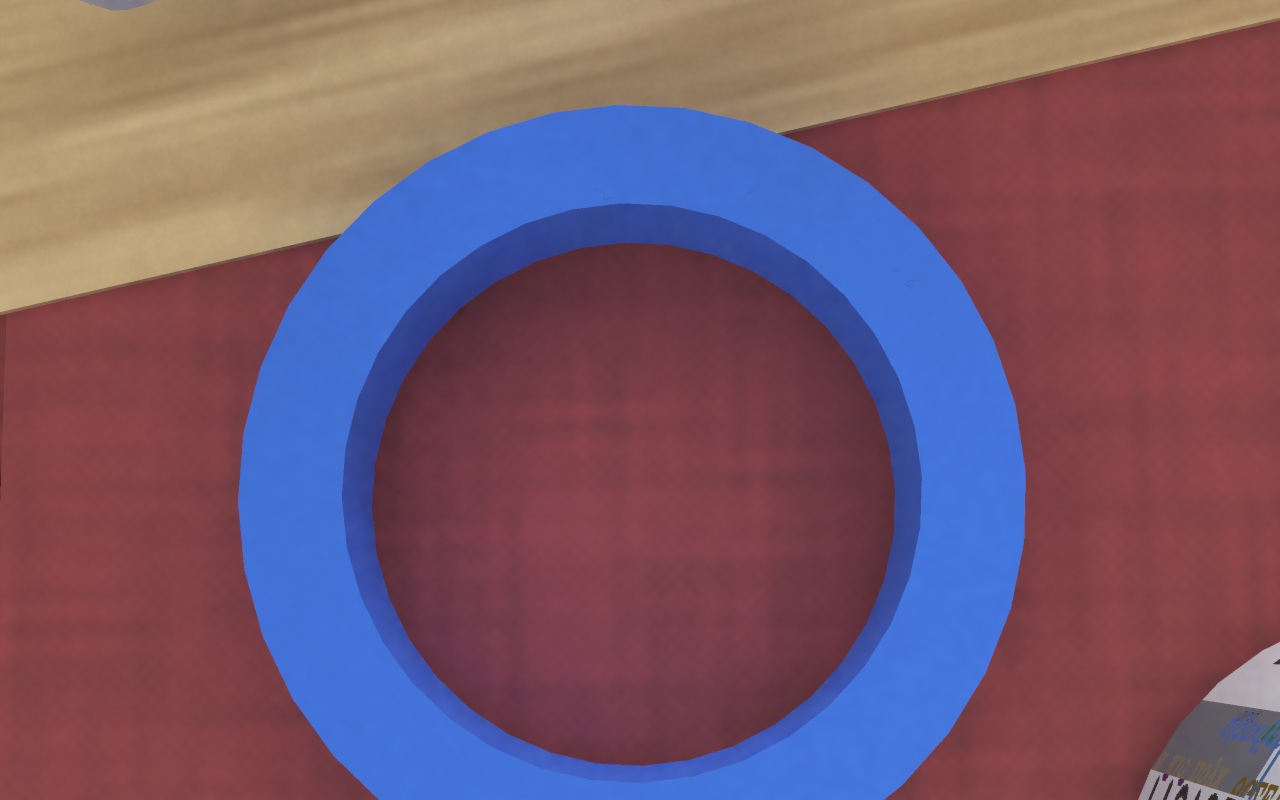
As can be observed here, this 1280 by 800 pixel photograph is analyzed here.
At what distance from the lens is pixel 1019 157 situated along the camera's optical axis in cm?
25.1

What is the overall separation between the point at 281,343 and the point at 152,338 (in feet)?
0.119

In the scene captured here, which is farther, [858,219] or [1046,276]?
[1046,276]

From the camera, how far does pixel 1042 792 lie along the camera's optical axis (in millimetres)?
239

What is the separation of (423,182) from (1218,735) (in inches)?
5.01

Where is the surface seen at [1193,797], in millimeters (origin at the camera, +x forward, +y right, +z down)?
(213, 70, 51)

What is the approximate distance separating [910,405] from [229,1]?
0.120 metres

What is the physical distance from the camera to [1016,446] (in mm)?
219

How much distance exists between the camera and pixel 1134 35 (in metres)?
0.251

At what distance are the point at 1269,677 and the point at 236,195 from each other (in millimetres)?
160

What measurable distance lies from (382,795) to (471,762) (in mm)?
12

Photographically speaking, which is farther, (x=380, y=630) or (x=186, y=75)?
(x=186, y=75)

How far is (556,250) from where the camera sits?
24.5 centimetres

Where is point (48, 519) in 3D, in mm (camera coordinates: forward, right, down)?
(245, -86, 17)

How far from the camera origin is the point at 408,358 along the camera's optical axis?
24.0 cm

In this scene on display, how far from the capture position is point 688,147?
0.738ft

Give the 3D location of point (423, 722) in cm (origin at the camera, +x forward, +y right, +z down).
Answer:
(21.5, -2.8, 4.1)

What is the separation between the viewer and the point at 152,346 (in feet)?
0.813

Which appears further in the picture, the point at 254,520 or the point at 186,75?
the point at 186,75

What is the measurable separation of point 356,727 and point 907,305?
0.297 ft

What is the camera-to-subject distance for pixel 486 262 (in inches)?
9.18
